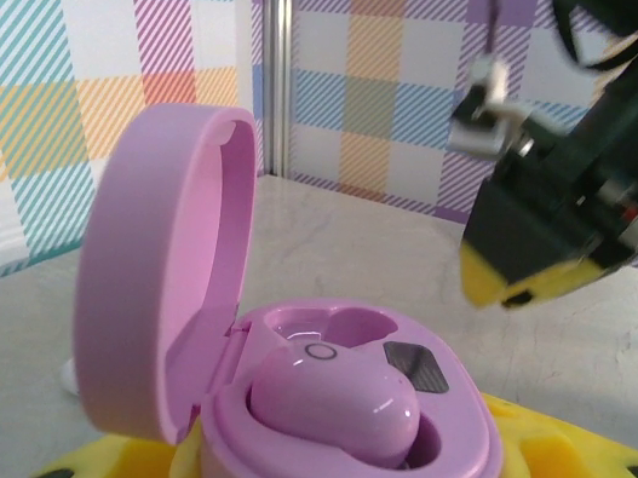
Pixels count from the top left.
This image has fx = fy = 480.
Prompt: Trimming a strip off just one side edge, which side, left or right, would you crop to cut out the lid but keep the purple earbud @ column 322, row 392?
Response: Left

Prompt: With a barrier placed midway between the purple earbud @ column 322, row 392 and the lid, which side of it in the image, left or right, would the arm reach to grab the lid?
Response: Left

